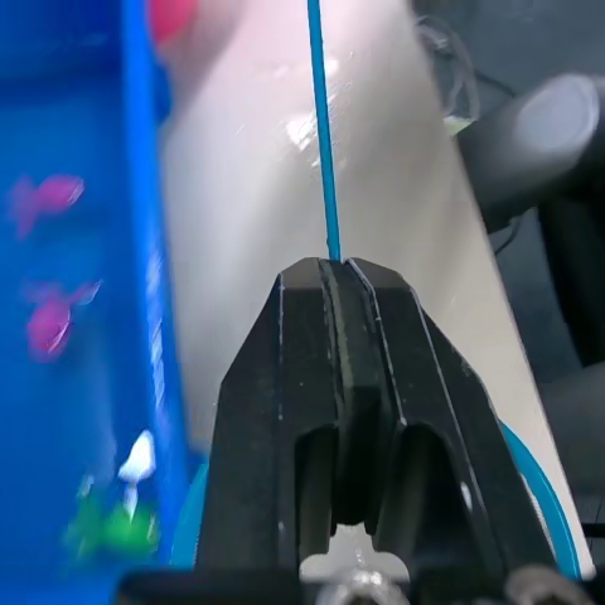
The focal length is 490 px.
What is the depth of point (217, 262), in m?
0.24
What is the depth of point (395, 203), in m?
0.27
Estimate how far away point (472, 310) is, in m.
0.25
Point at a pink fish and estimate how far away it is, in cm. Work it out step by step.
Location: (59, 192)
Opposite edges: (11, 215), (70, 176)
Size in the image = √((70 - 11)² + (215 - 176)²) = 71 px
Physical size ≈ 3.3 cm
Depth = focal length × physical size / size in the image = 490 × 3.3 / 71 = 22.8 cm
